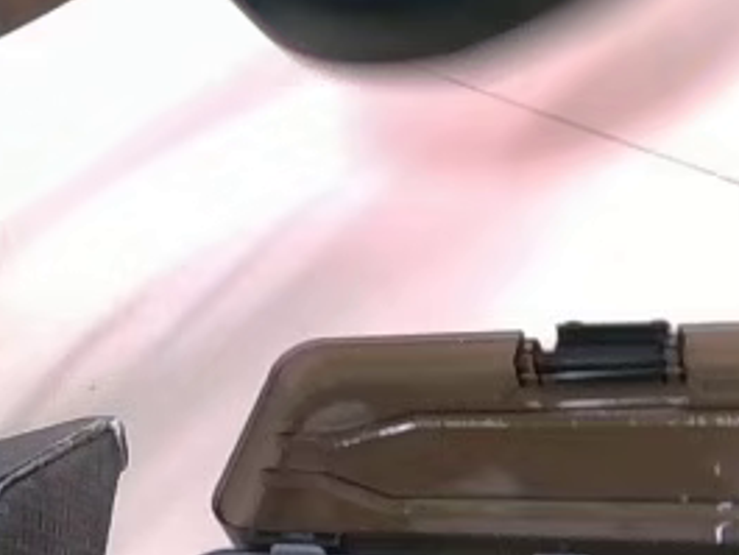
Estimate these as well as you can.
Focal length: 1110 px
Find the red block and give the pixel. No red block in view, so I can't say.
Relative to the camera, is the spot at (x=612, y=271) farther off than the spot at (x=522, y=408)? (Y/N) Y
